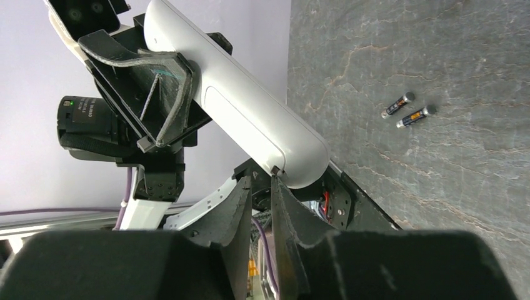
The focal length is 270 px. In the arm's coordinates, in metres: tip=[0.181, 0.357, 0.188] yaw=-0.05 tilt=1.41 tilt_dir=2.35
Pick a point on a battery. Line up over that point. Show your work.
Battery: pixel (407, 98)
Spot straight below the gripper: (509, 165)
Gap right in the picture ≈ -0.091 m
Gap up in the picture ≈ 0.050 m
Picture right, in the arm's axes = (cos(yaw), sin(yaw)) = (cos(-0.05), sin(-0.05)) = (0.999, -0.050)
Picture up, in the arm's axes = (-sin(yaw), cos(yaw)) = (0.050, 0.999)
Move = gap right × picture right + gap up × picture up = -0.091 × (0.999, -0.050) + 0.050 × (0.050, 0.999) = (-0.088, 0.054) m
Goal = tip + move = (0.181, 0.357) + (-0.088, 0.054) = (0.093, 0.411) m
Distance to move = √((-0.088)² + 0.054²) = 0.103 m
Lined up already (within 0.02 m)? 0.103 ≥ 0.02, so no
